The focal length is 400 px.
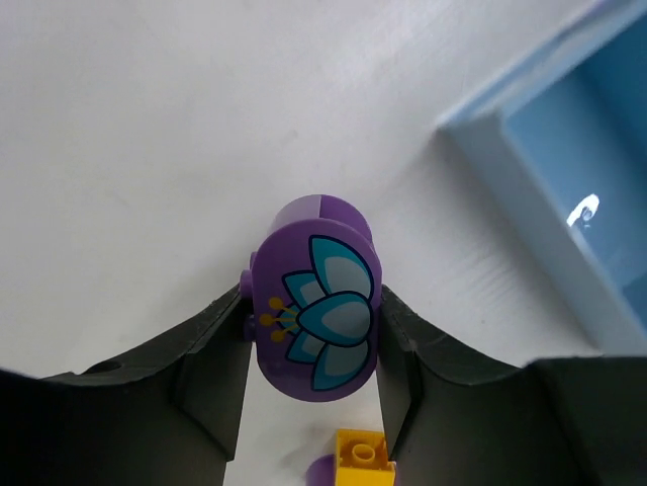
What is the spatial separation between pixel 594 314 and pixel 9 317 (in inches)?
12.02

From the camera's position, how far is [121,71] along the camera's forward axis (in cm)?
18.4

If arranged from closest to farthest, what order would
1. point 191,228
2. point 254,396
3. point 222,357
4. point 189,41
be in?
1. point 222,357
2. point 189,41
3. point 191,228
4. point 254,396

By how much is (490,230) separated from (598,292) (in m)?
0.057

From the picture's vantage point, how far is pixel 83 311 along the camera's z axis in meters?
0.215

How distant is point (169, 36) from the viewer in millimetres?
179

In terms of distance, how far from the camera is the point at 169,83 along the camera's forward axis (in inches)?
7.27

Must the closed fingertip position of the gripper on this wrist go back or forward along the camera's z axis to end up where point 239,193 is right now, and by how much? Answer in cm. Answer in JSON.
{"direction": "forward", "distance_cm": 4.8}

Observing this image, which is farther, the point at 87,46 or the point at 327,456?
the point at 327,456

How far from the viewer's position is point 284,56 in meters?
0.181

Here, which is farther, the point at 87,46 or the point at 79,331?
the point at 79,331

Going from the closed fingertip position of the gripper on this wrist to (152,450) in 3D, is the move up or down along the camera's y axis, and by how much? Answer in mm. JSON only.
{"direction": "down", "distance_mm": 17}

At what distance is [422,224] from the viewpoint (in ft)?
0.659

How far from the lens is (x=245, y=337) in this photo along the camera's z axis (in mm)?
124

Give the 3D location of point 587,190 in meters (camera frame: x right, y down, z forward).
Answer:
(0.129, -0.029, 0.193)

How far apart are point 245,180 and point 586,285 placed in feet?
0.529

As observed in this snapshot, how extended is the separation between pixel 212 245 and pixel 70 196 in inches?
2.98

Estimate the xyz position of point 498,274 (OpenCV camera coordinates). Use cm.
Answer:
(9.1, 1.4, 20.7)

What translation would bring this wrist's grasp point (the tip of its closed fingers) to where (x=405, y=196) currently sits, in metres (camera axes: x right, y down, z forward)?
(0.045, -0.042, 0.048)

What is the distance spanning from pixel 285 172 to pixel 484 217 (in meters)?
0.103

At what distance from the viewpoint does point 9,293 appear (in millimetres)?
213

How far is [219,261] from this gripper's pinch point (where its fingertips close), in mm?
77

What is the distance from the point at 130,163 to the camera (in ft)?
0.638

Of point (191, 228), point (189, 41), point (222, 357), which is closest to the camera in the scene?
point (222, 357)

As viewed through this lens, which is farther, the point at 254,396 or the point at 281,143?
the point at 254,396

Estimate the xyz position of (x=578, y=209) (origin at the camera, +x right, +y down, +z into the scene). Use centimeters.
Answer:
(12.6, -2.0, 19.6)

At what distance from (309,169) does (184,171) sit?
62 mm
